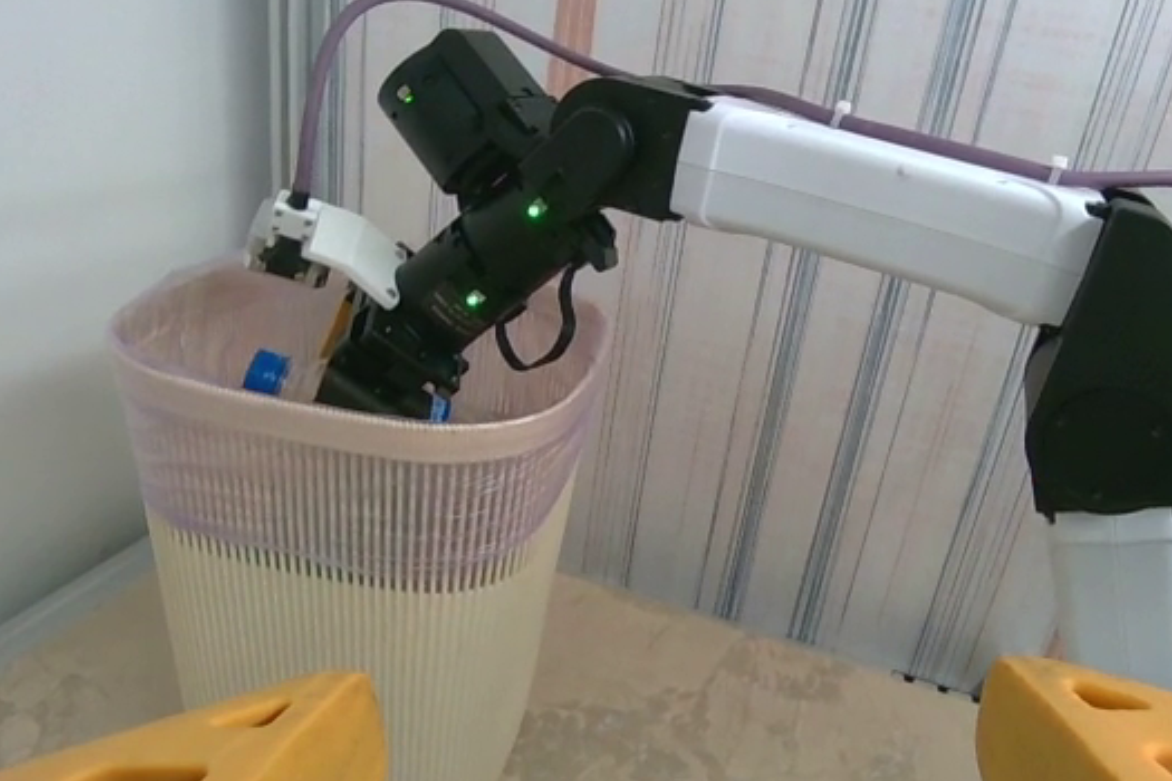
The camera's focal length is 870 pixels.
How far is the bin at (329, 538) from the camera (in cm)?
45.4
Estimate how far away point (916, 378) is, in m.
0.727
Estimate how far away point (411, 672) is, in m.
0.459
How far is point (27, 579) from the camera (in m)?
0.721
